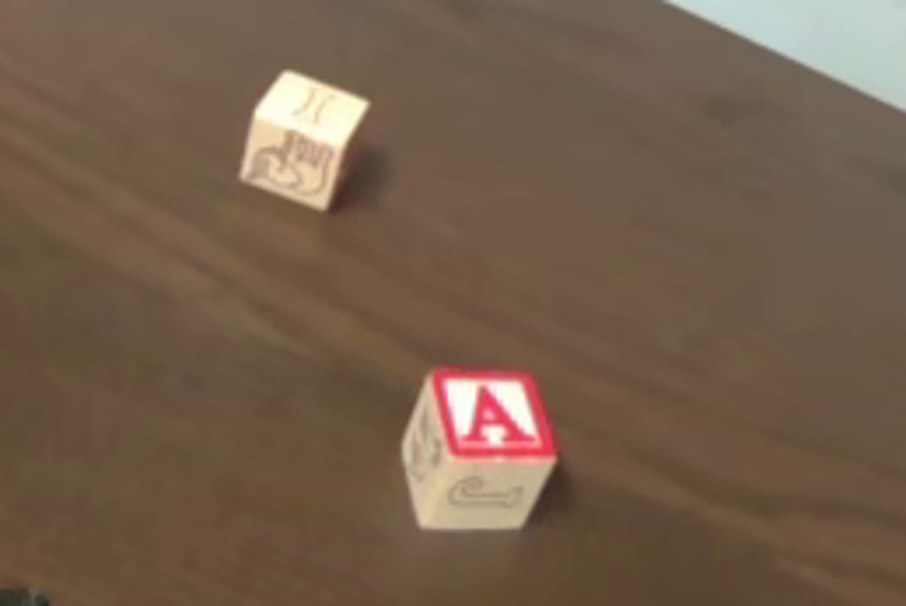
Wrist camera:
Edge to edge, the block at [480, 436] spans 41 mm.
